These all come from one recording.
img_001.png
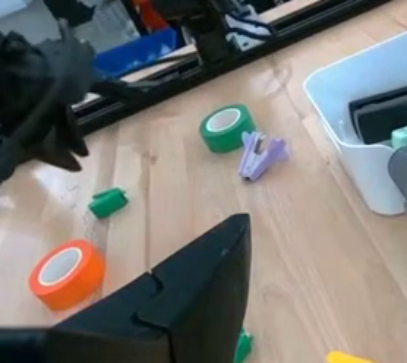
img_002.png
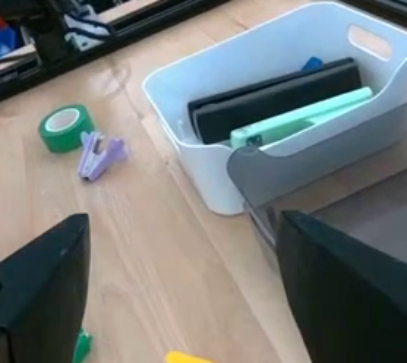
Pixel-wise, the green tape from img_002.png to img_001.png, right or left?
right

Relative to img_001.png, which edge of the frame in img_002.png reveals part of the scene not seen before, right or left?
right

